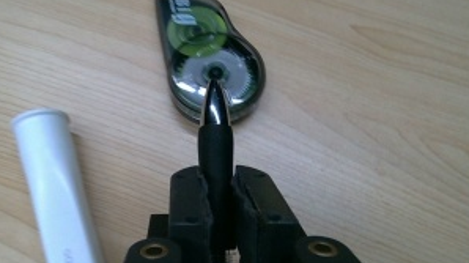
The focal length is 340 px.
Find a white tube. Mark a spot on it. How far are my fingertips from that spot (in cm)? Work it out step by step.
Where the fingertips would meet: at (215, 189), depth ≈ 11.2 cm
White tube: at (74, 257), depth ≈ 13.8 cm
Ahead = object depth - fingertip depth = 13.8 - 11.2 = 2.6 cm
Right of the fingertips ≈ -5.5 cm
Down from the fingertips ≈ 2.9 cm
Distance = sqrt(ahead^2 + right^2 + down^2) = sqrt(2.6^2 + (-5.5)^2 + 2.9^2) = 6.7 cm
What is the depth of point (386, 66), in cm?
18.7
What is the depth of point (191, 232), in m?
0.074
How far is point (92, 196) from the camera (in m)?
0.166
